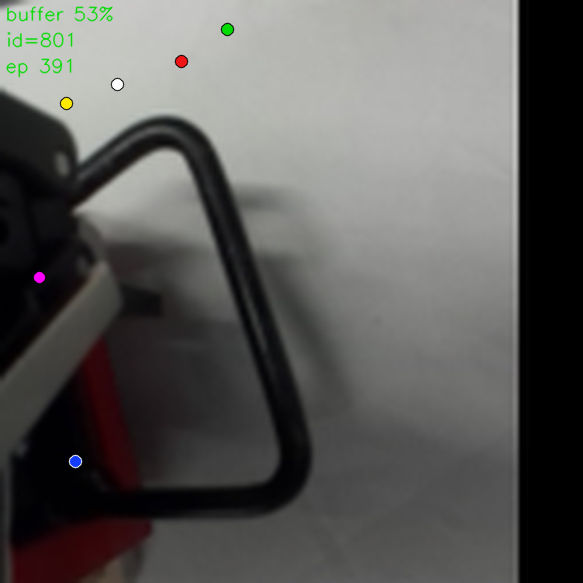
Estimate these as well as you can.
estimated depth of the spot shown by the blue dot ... 0.148 meters.
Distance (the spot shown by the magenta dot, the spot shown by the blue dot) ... 0.075 meters.
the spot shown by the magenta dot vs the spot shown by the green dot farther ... The spot shown by the green dot.
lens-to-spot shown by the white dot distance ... 0.200 meters.
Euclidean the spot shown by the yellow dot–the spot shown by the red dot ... 0.046 meters.
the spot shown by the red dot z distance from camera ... 0.196 meters.
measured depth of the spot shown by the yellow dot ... 0.203 meters.
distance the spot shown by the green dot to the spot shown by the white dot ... 0.043 meters.
